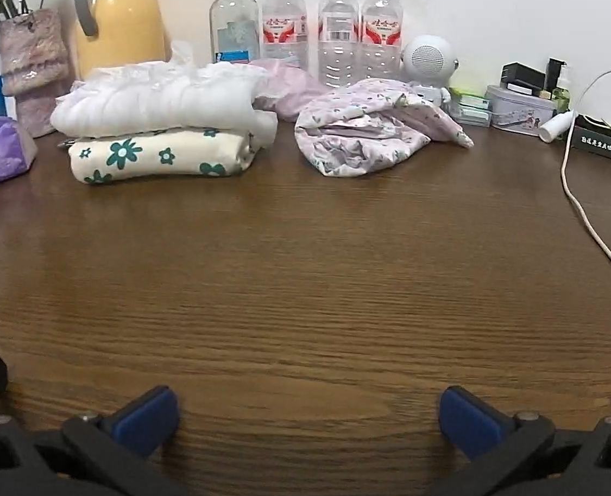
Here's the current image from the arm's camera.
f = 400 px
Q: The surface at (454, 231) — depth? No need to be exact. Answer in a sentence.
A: The camera is separated from the surface at (454, 231) by 28 centimeters.
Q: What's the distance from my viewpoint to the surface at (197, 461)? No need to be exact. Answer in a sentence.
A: The range from the camera to the surface at (197, 461) is 13 centimeters.
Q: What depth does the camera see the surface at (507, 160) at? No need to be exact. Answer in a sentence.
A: The surface at (507, 160) lies at roughly 43 centimeters from the camera.
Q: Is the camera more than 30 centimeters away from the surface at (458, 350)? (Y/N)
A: N
